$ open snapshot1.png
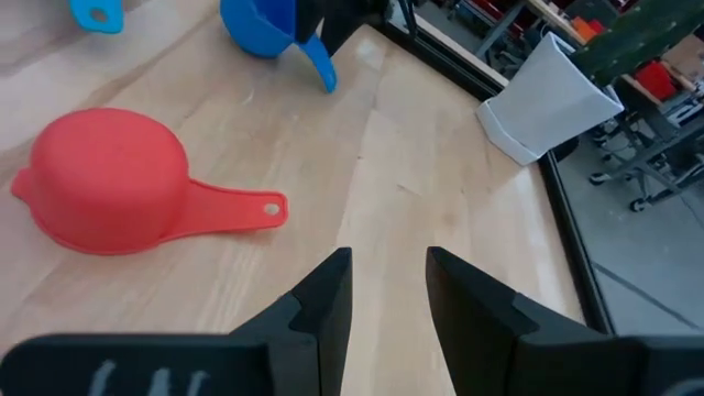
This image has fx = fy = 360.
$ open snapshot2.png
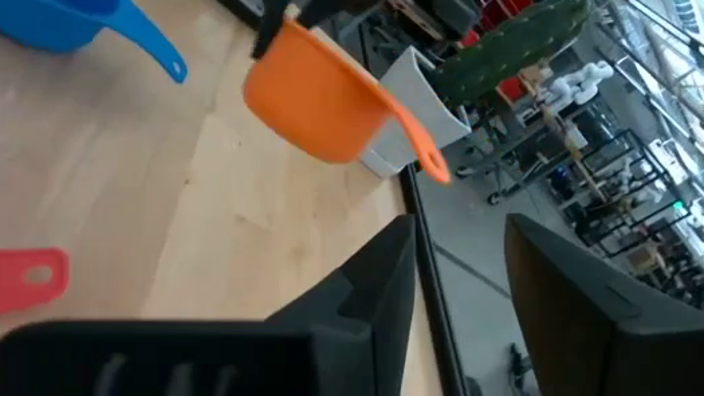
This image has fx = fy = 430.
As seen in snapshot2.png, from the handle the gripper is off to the right.
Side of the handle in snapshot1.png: left.
